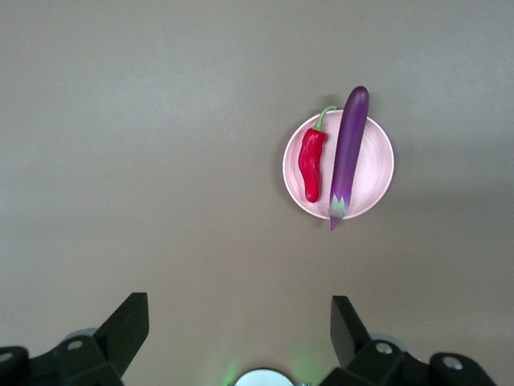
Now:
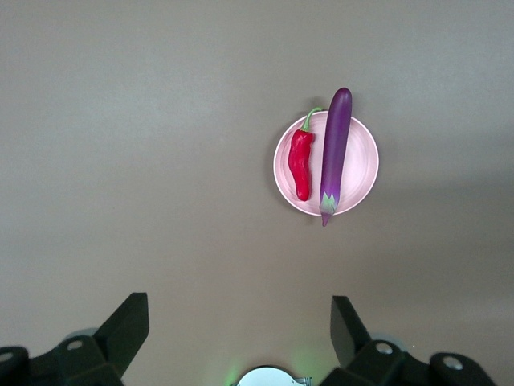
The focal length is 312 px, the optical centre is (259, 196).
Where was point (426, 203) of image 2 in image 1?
[442, 212]
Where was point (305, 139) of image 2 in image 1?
[317, 139]
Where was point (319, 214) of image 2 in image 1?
[327, 217]
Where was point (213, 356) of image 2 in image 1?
[212, 354]
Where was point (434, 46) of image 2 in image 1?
[461, 45]
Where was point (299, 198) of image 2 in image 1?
[307, 199]
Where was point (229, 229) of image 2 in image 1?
[234, 227]
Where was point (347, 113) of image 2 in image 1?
[362, 113]
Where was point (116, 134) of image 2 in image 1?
[125, 124]
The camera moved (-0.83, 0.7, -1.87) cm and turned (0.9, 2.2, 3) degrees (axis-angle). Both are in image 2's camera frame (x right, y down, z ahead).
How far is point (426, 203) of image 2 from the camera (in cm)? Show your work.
Match in image 1: (442, 212)
Lens distortion: small
Without the rotation = (442, 212) rotated by (-0.9, -2.2, -3) degrees = (427, 207)
Shift in y = 207 - 203 = 4 px, too small to triangulate
Estimated depth ≈ 62.8 cm
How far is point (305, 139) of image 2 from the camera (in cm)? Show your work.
Match in image 1: (317, 139)
Lens distortion: small
Without the rotation = (317, 139) rotated by (-0.9, -2.2, -3) degrees = (302, 142)
Shift in x = 302 - 305 = -3 px, too small to triangulate
Estimated depth ≈ 55.8 cm
